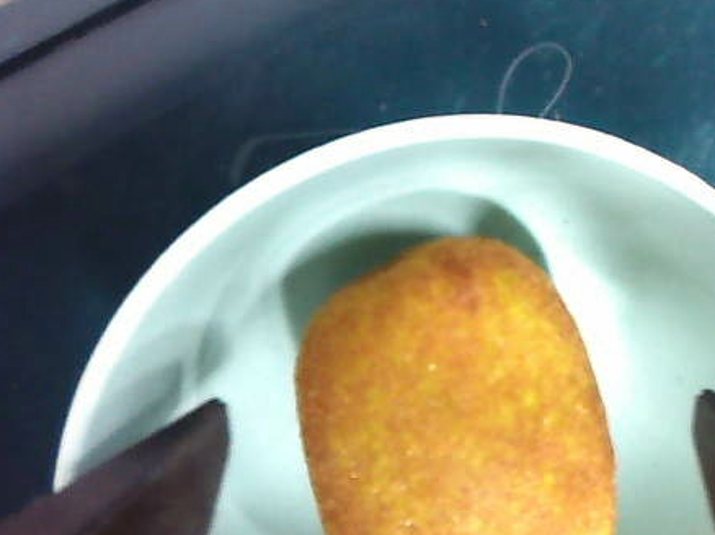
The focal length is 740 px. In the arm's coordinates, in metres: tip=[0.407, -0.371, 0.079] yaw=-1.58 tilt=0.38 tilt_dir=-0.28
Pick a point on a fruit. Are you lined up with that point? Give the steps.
Fruit: pixel (456, 429)
Going straight down, the gripper lands at: (470, 415)
Offset right in the picture ≈ -0.003 m
Offset up in the picture ≈ -0.002 m
Picture right, in the arm's axes = (cos(yaw), sin(yaw)) = (cos(-1.58), sin(-1.58)) = (-0.009, -1.000)
Picture up, in the arm's axes = (-sin(yaw), cos(yaw)) = (1.000, -0.009)
Move = offset right × picture right + offset up × picture up = -0.003 × (-0.009, -1.000) + (-0.002) × (1.000, -0.009) = (-0.002, 0.003) m
Target = tip + move = (0.407, -0.371) + (-0.002, 0.003) = (0.405, -0.368) m
Distance to move = √((-0.002)² + 0.003²) = 0.004 m
Lined up (within 0.02 m)? 0.004 < 0.02, so yes
